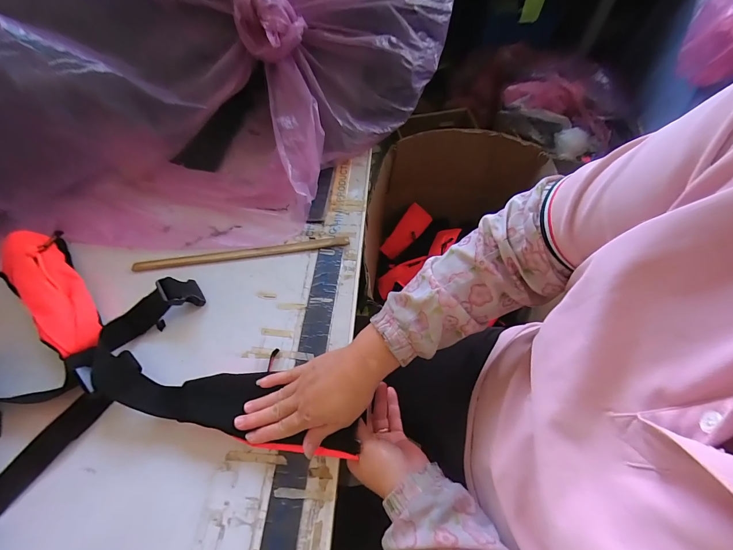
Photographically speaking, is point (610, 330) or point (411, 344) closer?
point (610, 330)

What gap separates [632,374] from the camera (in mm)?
197

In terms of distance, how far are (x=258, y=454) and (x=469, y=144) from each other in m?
1.002

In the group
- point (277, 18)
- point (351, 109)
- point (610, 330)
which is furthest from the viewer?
point (351, 109)

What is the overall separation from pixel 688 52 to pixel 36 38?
1.405 meters

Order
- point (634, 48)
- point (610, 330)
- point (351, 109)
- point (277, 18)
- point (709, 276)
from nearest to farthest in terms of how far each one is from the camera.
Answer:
1. point (709, 276)
2. point (610, 330)
3. point (277, 18)
4. point (351, 109)
5. point (634, 48)

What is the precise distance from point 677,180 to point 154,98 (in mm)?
604

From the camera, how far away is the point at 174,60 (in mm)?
534

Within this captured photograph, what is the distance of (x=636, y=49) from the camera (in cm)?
109.0

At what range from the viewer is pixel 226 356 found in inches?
17.27

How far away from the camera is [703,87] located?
82.1 centimetres

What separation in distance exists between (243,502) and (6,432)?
308 millimetres

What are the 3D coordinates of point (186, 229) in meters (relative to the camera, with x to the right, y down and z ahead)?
(-0.299, -0.076, 0.535)

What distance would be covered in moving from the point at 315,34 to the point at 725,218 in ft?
1.836

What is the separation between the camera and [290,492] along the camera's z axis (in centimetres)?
36.3

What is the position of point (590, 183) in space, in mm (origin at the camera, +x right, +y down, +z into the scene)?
(175, -71, 251)

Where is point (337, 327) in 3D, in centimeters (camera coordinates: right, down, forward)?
(-4.1, 7.4, 45.6)

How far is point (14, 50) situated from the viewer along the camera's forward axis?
1.312 ft

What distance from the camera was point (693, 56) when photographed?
2.831 ft

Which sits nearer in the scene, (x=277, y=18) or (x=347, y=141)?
(x=277, y=18)

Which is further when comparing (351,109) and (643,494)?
(351,109)

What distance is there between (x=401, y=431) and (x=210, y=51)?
641 mm

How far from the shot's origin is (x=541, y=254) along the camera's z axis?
28.8 centimetres
